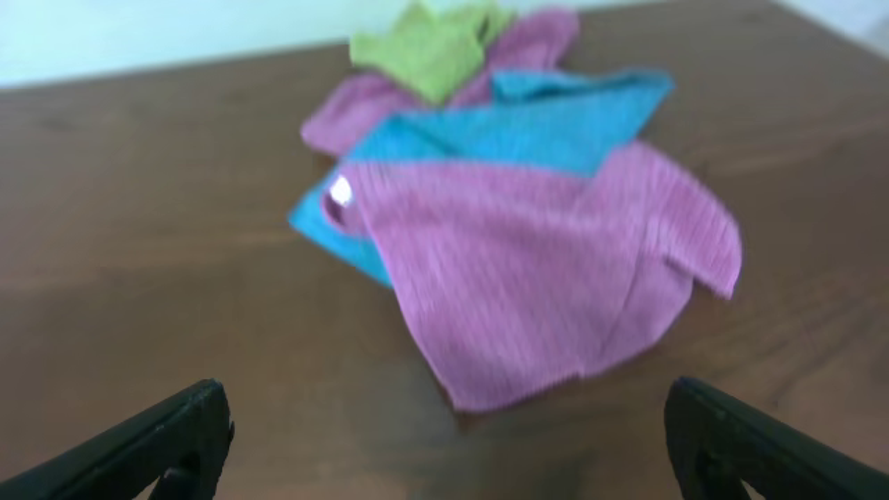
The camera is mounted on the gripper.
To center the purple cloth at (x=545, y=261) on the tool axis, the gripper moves 6 cm to the right and 5 cm down.
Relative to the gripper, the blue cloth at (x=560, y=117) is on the right.
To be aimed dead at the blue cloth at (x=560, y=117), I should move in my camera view up.
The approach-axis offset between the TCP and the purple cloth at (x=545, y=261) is 17 cm.
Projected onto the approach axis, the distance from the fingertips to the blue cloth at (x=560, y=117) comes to 29 cm.
